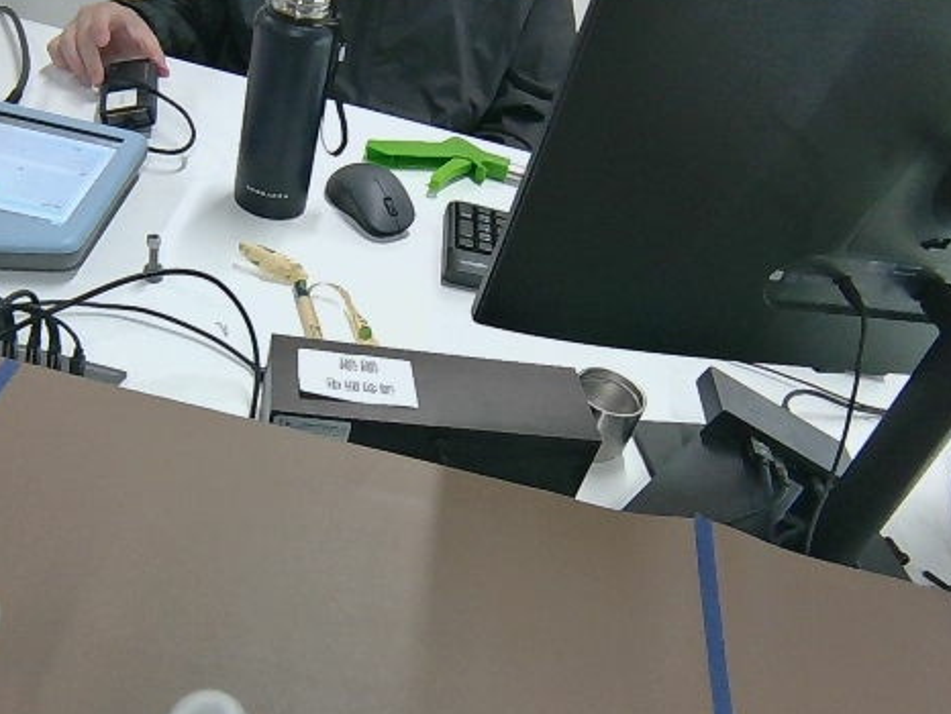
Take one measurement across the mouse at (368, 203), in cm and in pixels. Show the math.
Actual size ≈ 6.3 cm
Endpoints: (352, 220), (395, 177)
Size in pixels = √((395 − 352)² + (220 − 177)²) = 61 px
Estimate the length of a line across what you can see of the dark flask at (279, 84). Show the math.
Actual size ≈ 6.9 cm
Endpoints: (247, 81), (326, 90)
Size in pixels = √((326 − 247)² + (90 − 81)²) = 80 px
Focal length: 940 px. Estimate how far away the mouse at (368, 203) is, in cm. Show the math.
Depth = focal length × actual size ÷ size in pixels = 940 × 6.3 ÷ 61 = 97.1 cm
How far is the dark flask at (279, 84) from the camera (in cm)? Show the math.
Depth = focal length × actual size ÷ size in pixels = 940 × 6.9 ÷ 80 = 81.1 cm
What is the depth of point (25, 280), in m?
0.745
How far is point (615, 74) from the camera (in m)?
0.482
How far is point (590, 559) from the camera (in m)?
0.504
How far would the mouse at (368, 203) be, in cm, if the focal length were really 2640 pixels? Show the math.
Depth = focal length × actual size ÷ size in pixels = 2640 × 6.3 ÷ 61 = 272.7 cm
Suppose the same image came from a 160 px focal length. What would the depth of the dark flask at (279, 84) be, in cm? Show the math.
Depth = focal length × actual size ÷ size in pixels = 160 × 6.9 ÷ 80 = 13.8 cm
